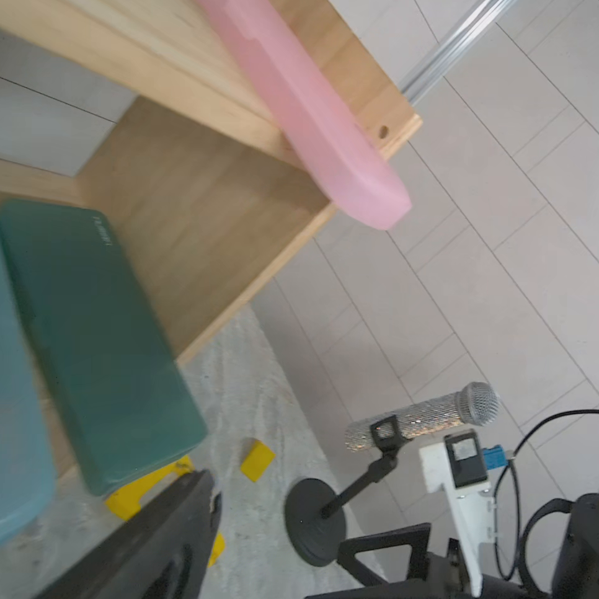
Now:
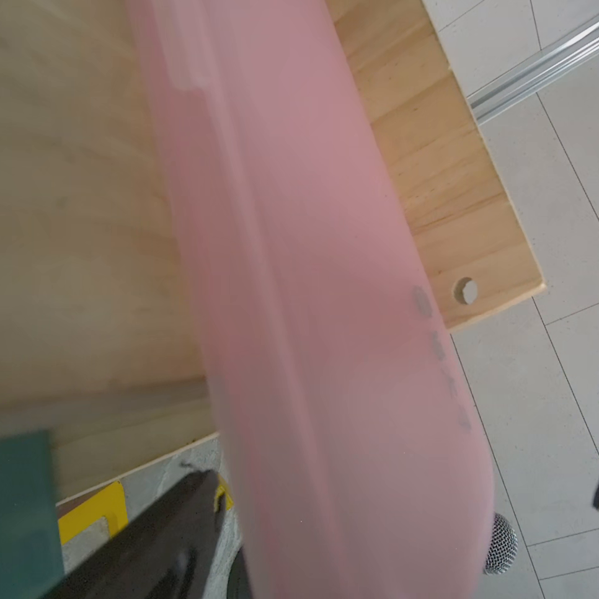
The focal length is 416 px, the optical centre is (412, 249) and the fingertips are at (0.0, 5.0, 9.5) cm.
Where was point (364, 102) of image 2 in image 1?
[312, 59]
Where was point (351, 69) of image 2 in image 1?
[302, 45]
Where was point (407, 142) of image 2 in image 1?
[339, 74]
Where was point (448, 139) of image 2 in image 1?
[363, 67]
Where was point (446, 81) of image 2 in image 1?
[356, 40]
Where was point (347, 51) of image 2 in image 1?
[298, 38]
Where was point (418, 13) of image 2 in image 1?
[332, 13]
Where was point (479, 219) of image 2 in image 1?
[381, 97]
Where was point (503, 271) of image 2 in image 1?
[398, 116]
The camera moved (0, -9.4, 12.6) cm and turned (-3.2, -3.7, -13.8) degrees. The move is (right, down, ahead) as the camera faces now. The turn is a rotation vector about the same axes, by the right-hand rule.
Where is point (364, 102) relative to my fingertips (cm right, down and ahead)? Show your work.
Same point in image 1: (312, 59)
Lens distortion: small, but non-square pixels can throw off triangulation
Depth by eye: about 14.8 cm
Right of the camera: about -1.7 cm
Down from the camera: about -4.9 cm
Offset = (right, down, depth) - fingertips = (-1.7, -4.9, 14.8) - (0.0, 5.0, 9.5) = (-1.7, -9.9, 5.3) cm
Would closing now pinch that exact spot? no
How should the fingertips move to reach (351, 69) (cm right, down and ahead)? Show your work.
Same point in image 1: (302, 45)
Lens distortion: small, but non-square pixels can throw off triangulation
Depth by eye: about 15.1 cm
Right of the camera: about -2.2 cm
Down from the camera: about -6.1 cm
Offset = (right, down, depth) - fingertips = (-2.2, -6.1, 15.1) - (0.0, 5.0, 9.5) = (-2.2, -11.1, 5.6) cm
Would closing now pinch that exact spot? no
